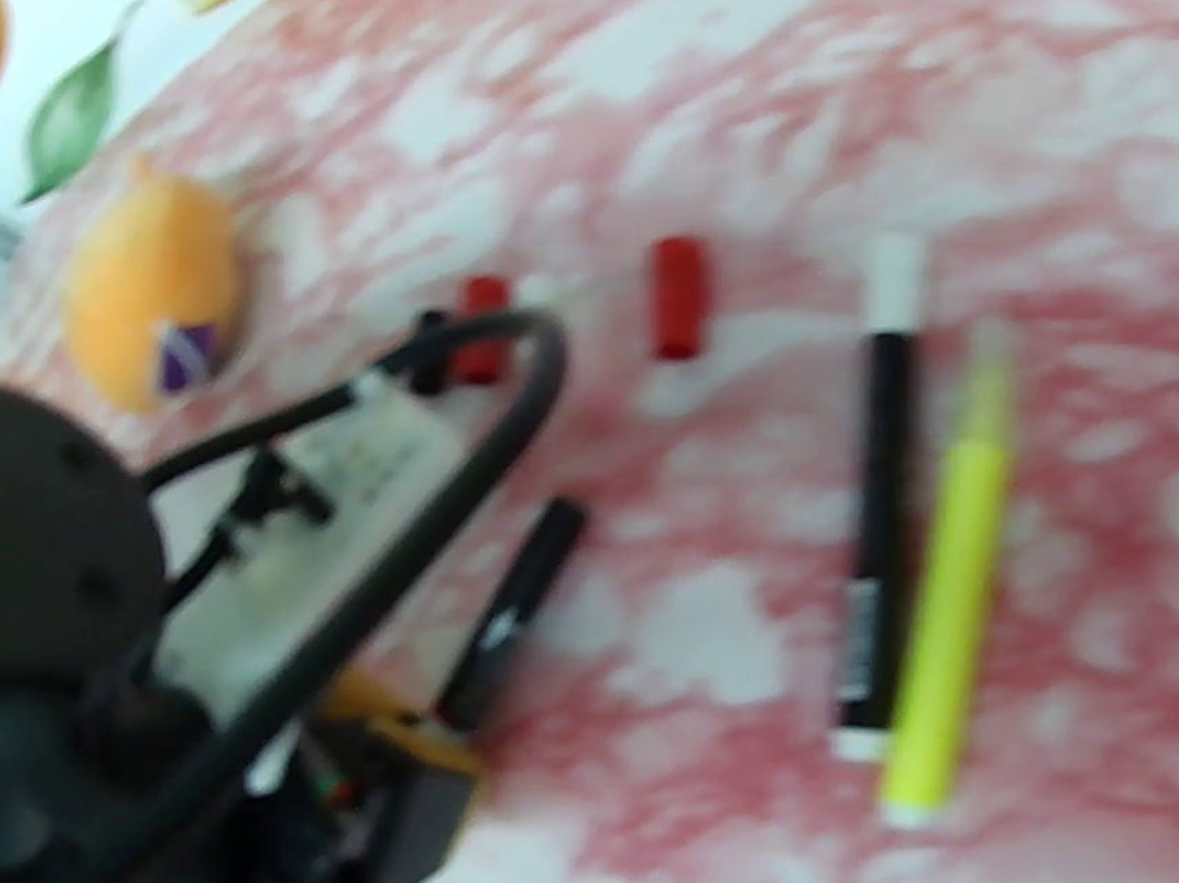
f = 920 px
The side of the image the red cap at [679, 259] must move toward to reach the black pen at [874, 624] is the right.
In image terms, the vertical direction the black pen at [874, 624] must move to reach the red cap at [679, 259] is up.
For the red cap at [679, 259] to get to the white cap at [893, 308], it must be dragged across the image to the right.
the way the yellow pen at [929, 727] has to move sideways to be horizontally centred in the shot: left.
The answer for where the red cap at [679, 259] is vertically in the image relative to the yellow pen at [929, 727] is up.
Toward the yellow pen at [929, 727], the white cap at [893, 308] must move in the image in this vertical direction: down.
